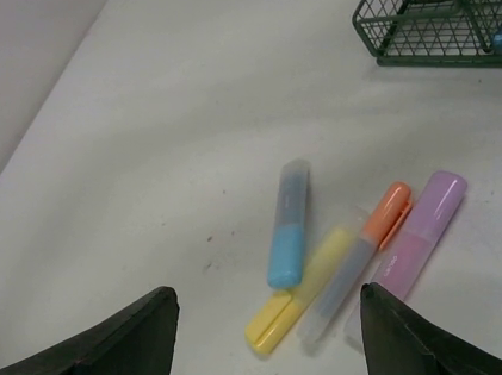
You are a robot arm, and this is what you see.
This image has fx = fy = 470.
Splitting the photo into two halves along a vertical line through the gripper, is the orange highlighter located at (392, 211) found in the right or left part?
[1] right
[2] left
1
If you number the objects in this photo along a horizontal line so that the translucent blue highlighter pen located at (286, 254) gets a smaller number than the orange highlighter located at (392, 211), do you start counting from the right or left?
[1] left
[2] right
1
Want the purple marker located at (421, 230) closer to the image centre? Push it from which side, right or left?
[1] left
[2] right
2
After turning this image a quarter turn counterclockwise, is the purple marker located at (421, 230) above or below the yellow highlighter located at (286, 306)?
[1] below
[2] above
2
